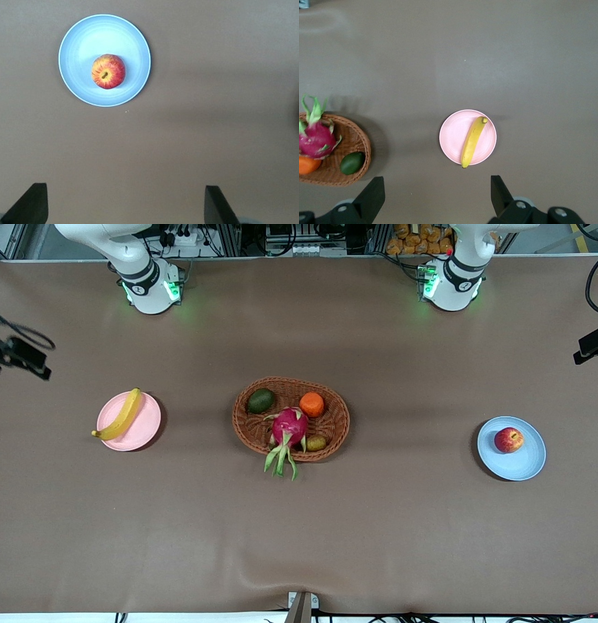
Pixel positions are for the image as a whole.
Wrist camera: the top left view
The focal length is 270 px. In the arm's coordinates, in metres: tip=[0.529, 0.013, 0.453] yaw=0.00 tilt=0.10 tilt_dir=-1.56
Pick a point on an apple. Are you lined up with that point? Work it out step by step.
Apple: pixel (108, 70)
Spot straight below the gripper: (138, 91)
Error right in the image ~ -0.058 m
Error up in the image ~ 0.051 m
Image right, in the arm's axes = (cos(yaw), sin(yaw)) = (cos(0.00), sin(0.00)) = (1.000, 0.000)
Image up, in the arm's axes = (-sin(yaw), cos(yaw)) = (0.000, 1.000)
Move = error right * image right + error up * image up = -0.058 * (1.000, 0.000) + 0.051 * (0.000, 1.000) = (-0.058, 0.051) m
Goal = tip + move = (0.529, 0.013) + (-0.058, 0.051) = (0.471, 0.064) m
Length of the move = sqrt((-0.058)**2 + 0.051**2) = 0.077 m
Lined up (within 0.02 m)? 0.077 >= 0.02, so no
